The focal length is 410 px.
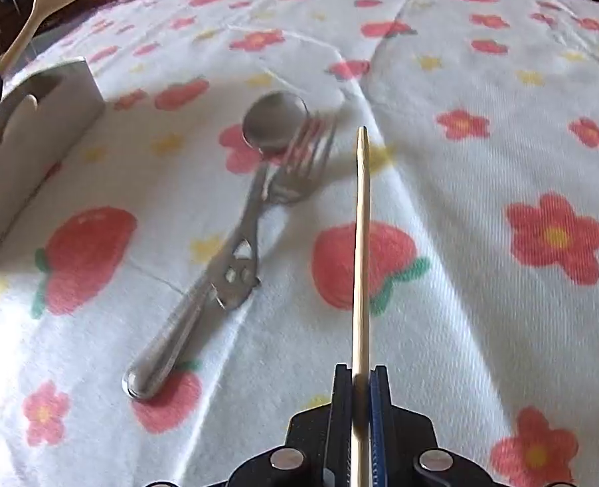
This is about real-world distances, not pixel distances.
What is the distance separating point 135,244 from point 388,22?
32.2cm

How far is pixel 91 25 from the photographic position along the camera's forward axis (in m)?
0.662

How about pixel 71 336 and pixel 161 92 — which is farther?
pixel 161 92

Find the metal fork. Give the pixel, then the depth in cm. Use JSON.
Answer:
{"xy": [251, 215], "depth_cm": 21.3}

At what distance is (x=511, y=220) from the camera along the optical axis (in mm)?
183

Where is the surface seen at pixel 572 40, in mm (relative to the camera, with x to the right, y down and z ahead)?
(273, -224, 320)

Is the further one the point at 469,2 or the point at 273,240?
the point at 469,2

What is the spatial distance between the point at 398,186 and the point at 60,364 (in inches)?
7.84

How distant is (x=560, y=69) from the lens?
0.277 meters

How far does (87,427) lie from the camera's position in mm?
153

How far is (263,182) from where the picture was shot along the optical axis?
0.229m

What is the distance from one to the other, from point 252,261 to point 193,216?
0.055m

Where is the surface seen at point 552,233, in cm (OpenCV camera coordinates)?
(12.3, -0.7, 17.4)

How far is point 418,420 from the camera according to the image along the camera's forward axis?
92 millimetres

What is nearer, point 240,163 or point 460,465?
point 460,465

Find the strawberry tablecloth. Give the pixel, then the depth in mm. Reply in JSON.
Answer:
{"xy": [562, 130], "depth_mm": 224}

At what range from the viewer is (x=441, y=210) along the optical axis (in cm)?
19.4

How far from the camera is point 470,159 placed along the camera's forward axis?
8.49 inches

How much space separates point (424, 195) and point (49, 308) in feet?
0.712

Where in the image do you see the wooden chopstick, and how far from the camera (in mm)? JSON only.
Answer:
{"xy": [361, 256], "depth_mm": 149}
